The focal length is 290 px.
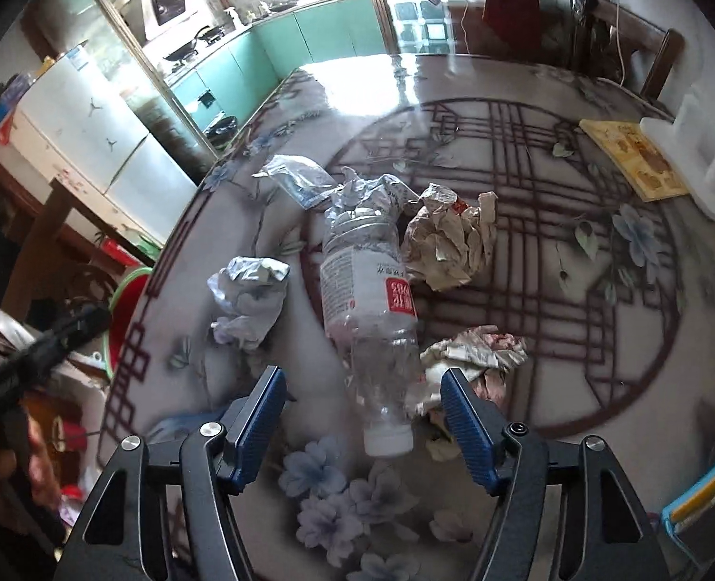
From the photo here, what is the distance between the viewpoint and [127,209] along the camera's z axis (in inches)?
48.53

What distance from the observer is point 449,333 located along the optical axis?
0.214 meters

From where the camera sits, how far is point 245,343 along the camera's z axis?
237 mm

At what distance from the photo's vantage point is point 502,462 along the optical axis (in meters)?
0.065

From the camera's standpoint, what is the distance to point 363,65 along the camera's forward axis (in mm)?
464

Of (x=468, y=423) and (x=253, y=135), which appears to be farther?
(x=253, y=135)

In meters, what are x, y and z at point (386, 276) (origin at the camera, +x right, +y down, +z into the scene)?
(0.019, -0.009, 0.186)

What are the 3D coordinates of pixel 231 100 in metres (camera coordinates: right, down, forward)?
(-1.016, -1.523, 1.817)

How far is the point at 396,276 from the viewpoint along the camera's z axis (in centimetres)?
18.9

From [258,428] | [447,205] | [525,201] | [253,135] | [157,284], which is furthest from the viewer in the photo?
[253,135]

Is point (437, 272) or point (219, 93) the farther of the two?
point (219, 93)

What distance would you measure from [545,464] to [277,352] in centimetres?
22.4

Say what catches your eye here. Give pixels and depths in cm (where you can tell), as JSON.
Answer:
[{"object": "crushed clear plastic bottle", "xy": [368, 308]}, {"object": "white plastic stand", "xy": [698, 171]}, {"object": "patterned table", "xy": [579, 289], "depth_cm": 19.5}, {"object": "yellow booklet", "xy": [634, 159]}, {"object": "clear plastic wrapper", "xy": [295, 178]}]

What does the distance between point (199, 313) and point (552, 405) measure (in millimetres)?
346

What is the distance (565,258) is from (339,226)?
19.8cm

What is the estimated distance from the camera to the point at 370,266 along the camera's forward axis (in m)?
0.187

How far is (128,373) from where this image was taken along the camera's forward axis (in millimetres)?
285

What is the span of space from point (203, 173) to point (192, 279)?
1898 millimetres
